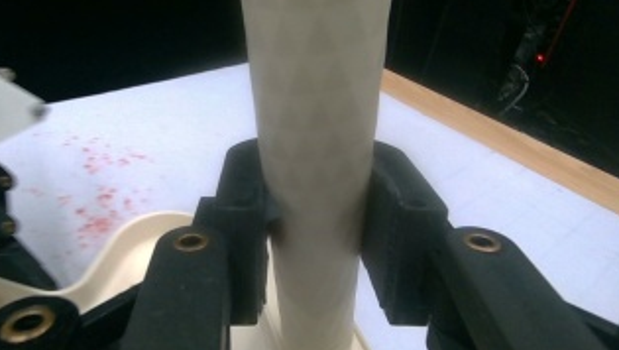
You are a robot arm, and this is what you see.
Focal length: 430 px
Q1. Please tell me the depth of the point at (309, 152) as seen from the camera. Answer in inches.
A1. 3.1 in

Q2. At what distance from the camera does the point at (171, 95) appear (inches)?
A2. 16.7 in

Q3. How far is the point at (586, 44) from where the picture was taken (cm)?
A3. 160.7 cm

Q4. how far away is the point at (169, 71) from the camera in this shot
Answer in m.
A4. 1.140 m

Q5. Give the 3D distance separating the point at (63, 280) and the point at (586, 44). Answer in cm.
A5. 186.4 cm

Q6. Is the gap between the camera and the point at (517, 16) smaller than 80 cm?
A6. nope

